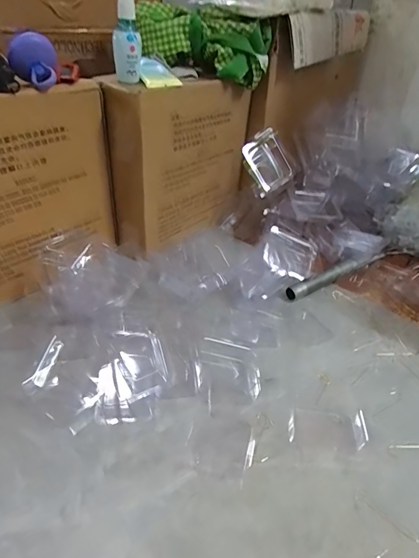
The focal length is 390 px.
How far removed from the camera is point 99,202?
658mm

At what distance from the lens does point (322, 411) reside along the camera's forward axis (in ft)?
1.509

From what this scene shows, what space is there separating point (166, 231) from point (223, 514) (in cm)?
48.8

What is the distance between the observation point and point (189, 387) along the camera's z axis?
0.475m

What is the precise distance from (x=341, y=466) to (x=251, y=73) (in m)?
0.615

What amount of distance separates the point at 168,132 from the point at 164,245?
0.622 ft

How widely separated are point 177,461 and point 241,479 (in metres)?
0.068

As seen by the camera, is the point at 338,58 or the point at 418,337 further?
the point at 338,58

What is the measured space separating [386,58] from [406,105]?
0.112 meters

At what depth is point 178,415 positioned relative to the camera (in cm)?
45.0

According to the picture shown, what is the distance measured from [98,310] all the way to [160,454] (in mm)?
240

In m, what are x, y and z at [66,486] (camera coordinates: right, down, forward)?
(-0.139, 0.202, 0.365)

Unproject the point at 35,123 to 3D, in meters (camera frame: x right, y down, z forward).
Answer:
(-0.226, -0.200, 0.531)

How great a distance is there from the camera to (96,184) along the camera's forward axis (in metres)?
0.642

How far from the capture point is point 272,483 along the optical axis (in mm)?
382

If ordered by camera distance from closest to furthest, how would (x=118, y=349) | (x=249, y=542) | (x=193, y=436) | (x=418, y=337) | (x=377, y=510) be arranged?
(x=249, y=542)
(x=377, y=510)
(x=193, y=436)
(x=118, y=349)
(x=418, y=337)

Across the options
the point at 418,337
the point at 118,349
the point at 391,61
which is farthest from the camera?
the point at 391,61

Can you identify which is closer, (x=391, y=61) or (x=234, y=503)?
(x=234, y=503)

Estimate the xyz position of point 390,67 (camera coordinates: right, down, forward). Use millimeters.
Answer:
(407, -470, 935)

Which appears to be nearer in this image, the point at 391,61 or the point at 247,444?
the point at 247,444

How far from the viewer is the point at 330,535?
34.2 centimetres

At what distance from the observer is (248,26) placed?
676 millimetres

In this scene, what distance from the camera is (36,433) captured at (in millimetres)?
412
